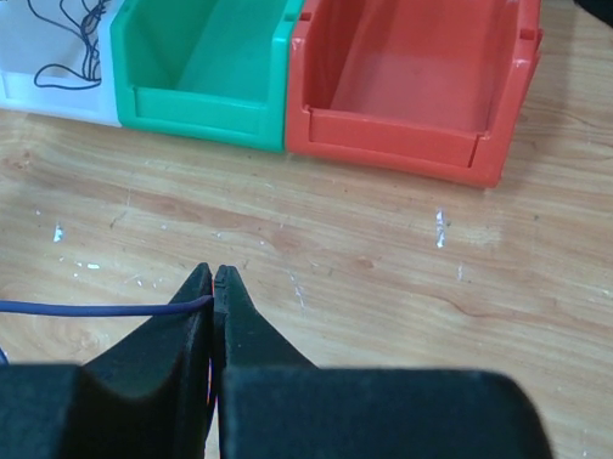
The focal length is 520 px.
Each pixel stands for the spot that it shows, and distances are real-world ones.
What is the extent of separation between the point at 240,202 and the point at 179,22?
0.148 meters

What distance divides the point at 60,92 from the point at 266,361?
33.9cm

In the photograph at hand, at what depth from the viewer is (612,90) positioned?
33.4 centimetres

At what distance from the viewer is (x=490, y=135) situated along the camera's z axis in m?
0.276

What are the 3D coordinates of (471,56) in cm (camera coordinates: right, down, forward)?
(10.8, -11.5, 35.7)

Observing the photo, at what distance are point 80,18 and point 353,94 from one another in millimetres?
252

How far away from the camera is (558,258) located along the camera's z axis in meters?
0.296

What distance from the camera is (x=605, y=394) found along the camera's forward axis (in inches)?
10.48

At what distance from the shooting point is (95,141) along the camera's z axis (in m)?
0.381

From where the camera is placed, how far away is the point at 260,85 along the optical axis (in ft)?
1.230

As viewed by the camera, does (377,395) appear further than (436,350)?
No

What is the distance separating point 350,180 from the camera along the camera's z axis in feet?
1.095

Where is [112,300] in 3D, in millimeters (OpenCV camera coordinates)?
(-124, 46, 323)

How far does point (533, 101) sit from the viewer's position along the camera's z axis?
1.108 ft

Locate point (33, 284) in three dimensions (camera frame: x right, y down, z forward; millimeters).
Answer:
(-186, 38, 337)

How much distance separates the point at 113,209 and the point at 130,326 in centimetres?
8.7

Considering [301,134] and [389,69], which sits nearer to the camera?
[301,134]

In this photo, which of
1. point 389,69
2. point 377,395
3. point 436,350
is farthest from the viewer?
point 389,69

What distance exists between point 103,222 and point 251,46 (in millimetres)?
173

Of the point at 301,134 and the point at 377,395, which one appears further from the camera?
the point at 301,134

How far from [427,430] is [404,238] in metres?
0.284

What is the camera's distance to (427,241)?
310 millimetres

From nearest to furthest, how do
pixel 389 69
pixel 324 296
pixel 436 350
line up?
pixel 436 350 → pixel 324 296 → pixel 389 69
